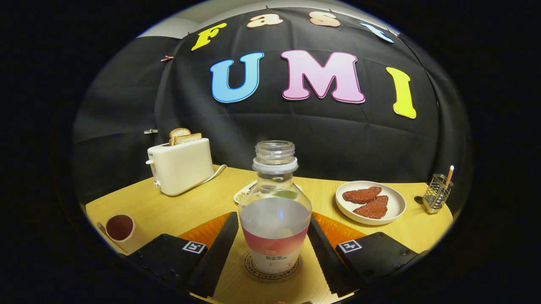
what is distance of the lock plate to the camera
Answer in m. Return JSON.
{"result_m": null}
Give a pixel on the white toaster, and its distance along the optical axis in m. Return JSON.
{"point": [181, 165], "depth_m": 0.338}
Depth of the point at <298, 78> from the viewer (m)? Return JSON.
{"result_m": 0.464}
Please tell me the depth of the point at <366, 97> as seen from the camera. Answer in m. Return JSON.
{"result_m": 0.405}
